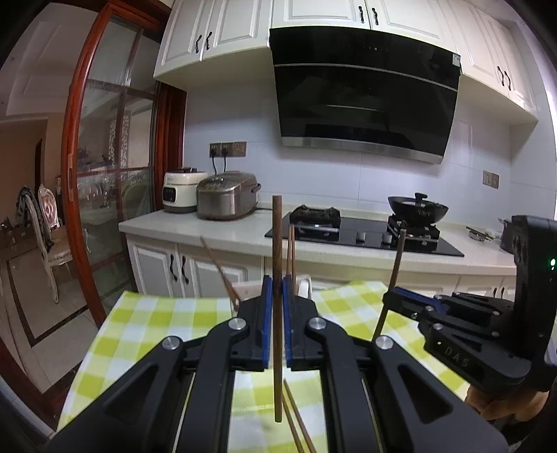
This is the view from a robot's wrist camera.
the pale stone counter at (195, 227) range from camera (centimetres): 86.1
extra camera distance point (142, 90) compared to the black gas hob at (362, 237) (centimetres): 23.5
the steel rice cooker at (228, 200) z distance from camera (centimetres): 93.5
depth order point (228, 305) vs point (306, 289) - farther: point (228, 305)
camera depth of point (312, 50) (centimetres): 68.2
